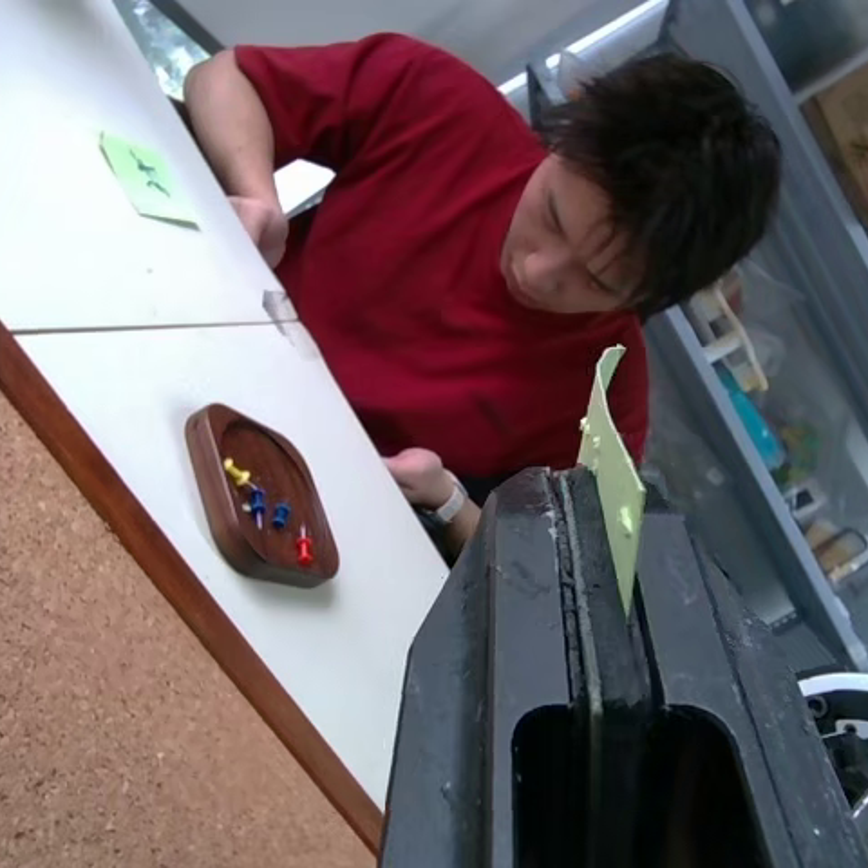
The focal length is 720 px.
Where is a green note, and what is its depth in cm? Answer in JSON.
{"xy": [141, 170], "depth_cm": 47.0}
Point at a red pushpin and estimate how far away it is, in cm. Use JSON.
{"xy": [306, 559], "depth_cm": 36.3}
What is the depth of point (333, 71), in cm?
72.9
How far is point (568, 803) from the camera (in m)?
0.062
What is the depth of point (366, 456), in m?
0.677
